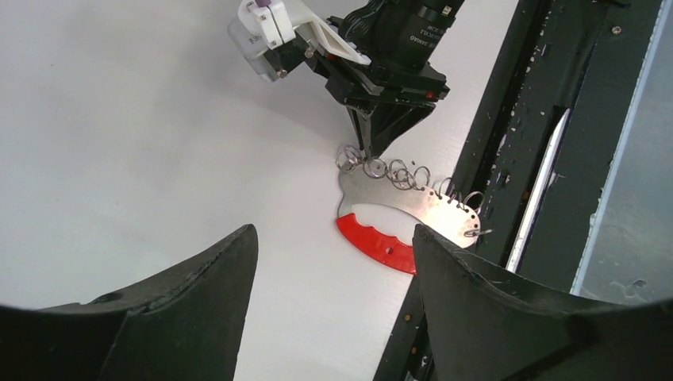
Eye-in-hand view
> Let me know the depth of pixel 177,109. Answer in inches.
13.3
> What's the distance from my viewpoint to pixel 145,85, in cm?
33.9
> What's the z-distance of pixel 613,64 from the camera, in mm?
372
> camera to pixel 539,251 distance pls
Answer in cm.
34.4
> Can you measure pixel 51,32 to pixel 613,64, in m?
0.592
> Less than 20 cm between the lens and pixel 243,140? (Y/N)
N
